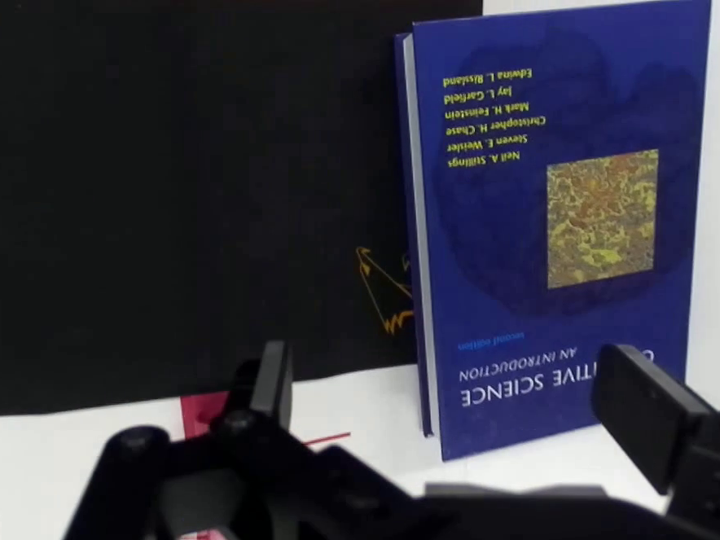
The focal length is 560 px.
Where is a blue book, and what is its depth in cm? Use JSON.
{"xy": [552, 98], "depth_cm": 30.8}
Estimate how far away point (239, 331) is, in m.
0.345
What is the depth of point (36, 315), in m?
0.318
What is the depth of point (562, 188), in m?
0.323
